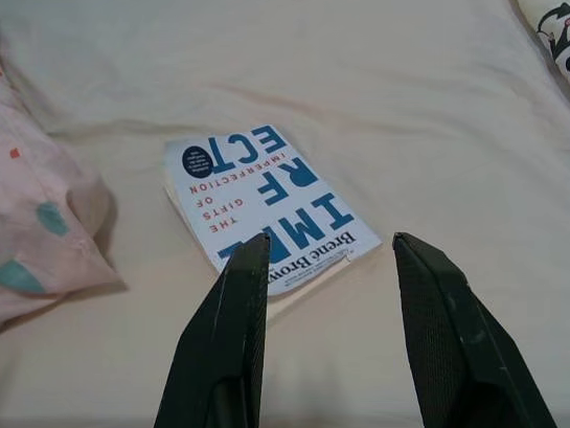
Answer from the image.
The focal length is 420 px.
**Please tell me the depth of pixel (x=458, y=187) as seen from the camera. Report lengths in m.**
About 0.422 metres.

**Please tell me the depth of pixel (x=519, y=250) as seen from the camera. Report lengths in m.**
About 0.375 metres.

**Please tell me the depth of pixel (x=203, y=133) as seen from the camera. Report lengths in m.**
About 0.518 metres.

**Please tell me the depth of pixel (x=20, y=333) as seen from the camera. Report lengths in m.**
About 0.402 metres.

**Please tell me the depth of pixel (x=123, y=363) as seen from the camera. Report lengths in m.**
About 0.374 metres.

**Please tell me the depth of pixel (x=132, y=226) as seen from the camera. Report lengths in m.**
About 0.451 metres.

